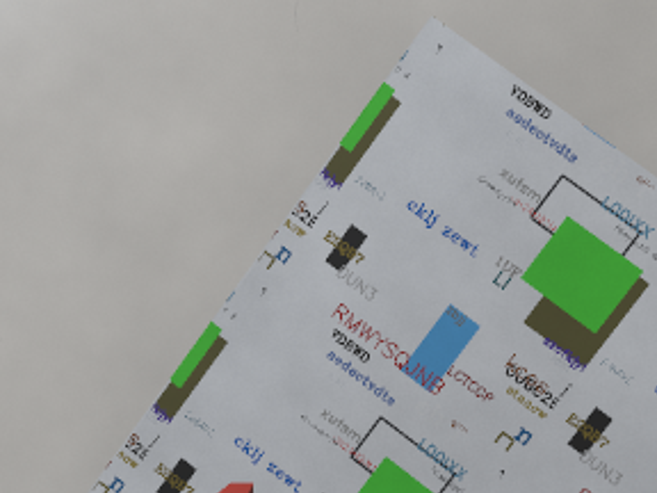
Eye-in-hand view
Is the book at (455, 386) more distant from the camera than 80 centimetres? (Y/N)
N
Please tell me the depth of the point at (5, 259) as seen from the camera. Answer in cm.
37
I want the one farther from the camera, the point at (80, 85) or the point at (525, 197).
point at (80, 85)
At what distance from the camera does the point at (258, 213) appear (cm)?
35
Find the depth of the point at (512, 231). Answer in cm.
32
